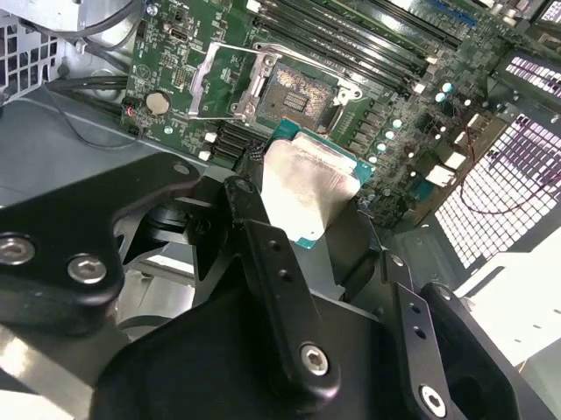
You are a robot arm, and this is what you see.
Range to pixel column 46, row 106? Answer in centimeters. A rough figure will do. Format: JSON
Answer: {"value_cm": 31}
What's the depth to pixel column 140, row 122? Answer in centimeters. A rough figure will do. Format: JSON
Answer: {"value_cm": 33}
What's the range from the camera to pixel column 297, row 127? Answer in centimeters. A rough figure will do. Format: JSON
Answer: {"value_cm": 14}
Distance of pixel column 302, row 283 from the lens? Answer in centimeters. A rough figure will do. Format: JSON
Answer: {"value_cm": 8}
Could you work out the distance between pixel column 46, row 106 and pixel column 47, row 132? Answer in centimeters. A rough figure will do. Format: JSON
Answer: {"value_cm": 4}
Which object has the greater depth, pixel column 47, row 132 or pixel column 305, row 131? Format: JSON
Answer: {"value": "pixel column 47, row 132"}
How far is pixel column 99, row 145 from me, looking through this camera? Answer in centimeters. A rough figure will do. Format: JSON
Answer: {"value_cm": 30}
